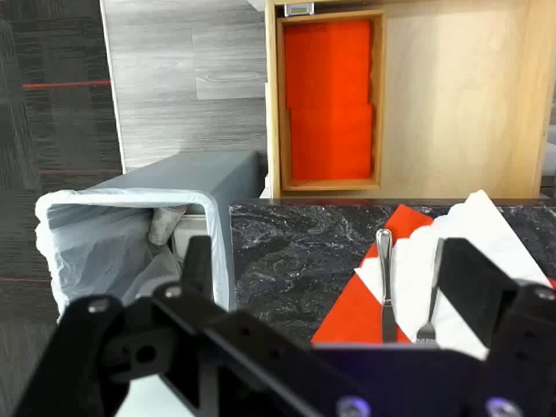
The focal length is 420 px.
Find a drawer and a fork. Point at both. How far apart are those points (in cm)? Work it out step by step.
Drawer: pixel (455, 122), depth ≈ 66.6 cm
Fork: pixel (427, 332), depth ≈ 60.8 cm
Offset in the image plane ≈ 32.0 cm
Depth offset = 66.6 − 60.8 = 5.8 cm
Distance = √(offset in the image plane² + depth offset²) = √(32.0² + 5.8²) = 32.5 cm
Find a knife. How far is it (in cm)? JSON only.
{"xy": [383, 233], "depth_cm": 57.9}
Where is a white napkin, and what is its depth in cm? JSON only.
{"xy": [473, 222], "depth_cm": 55.4}
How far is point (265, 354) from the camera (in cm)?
8.5
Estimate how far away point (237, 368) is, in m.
0.084
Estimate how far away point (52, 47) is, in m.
1.464
